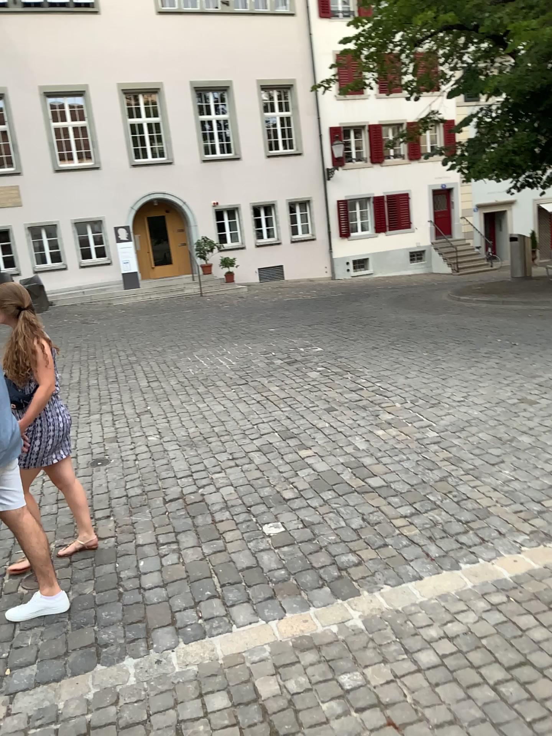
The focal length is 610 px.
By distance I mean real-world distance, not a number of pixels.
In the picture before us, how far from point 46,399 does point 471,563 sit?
8.23ft

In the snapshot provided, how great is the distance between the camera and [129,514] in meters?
4.15

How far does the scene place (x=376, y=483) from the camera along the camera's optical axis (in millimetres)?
4285

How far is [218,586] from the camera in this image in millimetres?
3250

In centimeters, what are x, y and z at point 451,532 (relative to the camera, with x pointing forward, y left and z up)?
(357, -101, -96)

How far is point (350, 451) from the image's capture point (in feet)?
16.0

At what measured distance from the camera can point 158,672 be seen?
2.64 metres

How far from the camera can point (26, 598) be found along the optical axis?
11.0 ft

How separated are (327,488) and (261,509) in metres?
0.51

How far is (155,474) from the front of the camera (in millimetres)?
4789

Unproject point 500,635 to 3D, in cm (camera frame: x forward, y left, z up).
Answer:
(266, -97, -117)

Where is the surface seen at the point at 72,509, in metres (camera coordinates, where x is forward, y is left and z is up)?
(3.70, 1.24, -0.86)

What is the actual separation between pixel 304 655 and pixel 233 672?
32 cm

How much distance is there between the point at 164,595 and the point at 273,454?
1902 mm

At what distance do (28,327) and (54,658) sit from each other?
65.5 inches

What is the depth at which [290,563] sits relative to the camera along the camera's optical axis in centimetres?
341

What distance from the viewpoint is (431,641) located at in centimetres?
267
